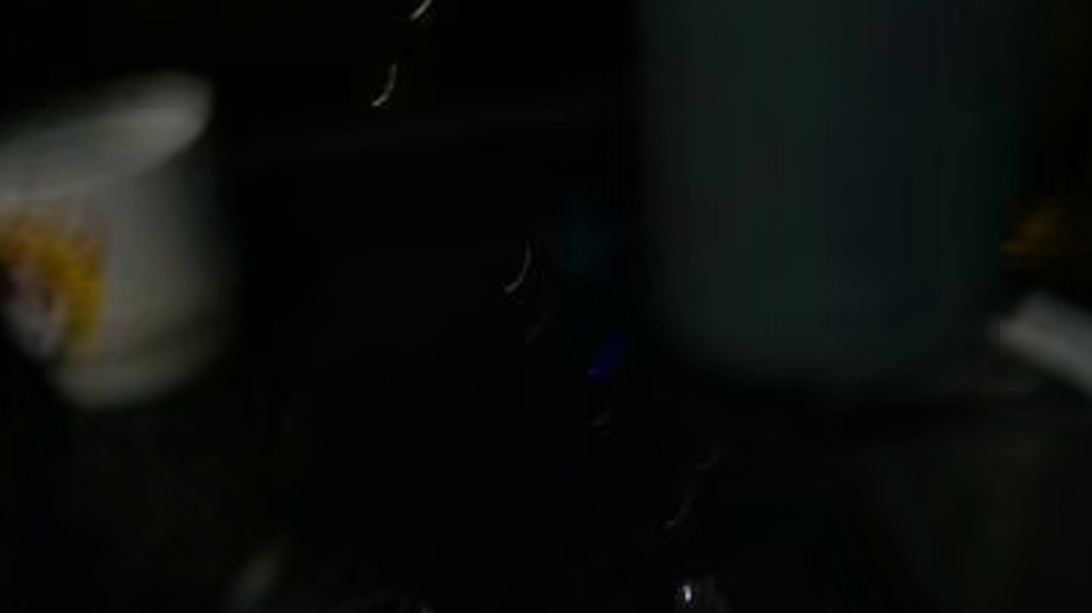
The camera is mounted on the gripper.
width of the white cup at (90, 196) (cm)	7
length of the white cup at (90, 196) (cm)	11
